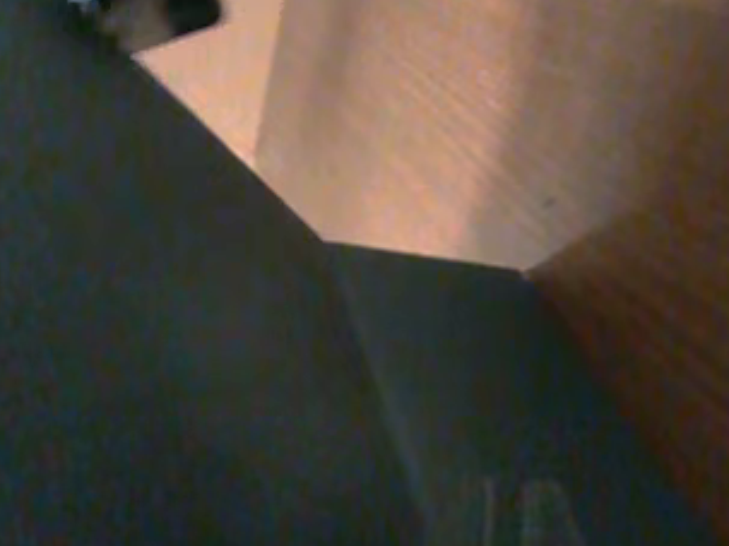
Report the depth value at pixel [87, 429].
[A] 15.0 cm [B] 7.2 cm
[A]
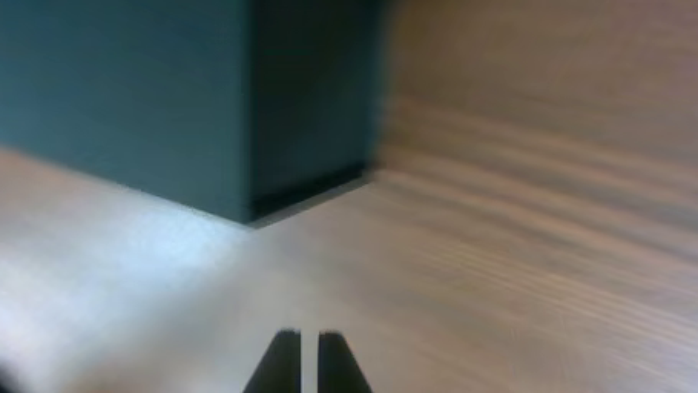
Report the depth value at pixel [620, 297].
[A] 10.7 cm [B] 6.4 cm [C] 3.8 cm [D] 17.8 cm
[D]
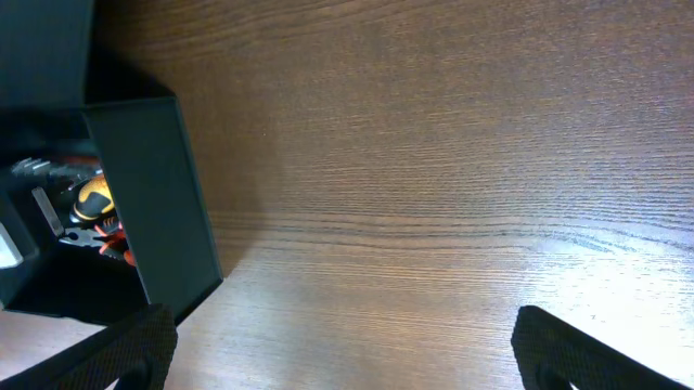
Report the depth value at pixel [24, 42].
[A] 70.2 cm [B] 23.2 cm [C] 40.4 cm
[B]
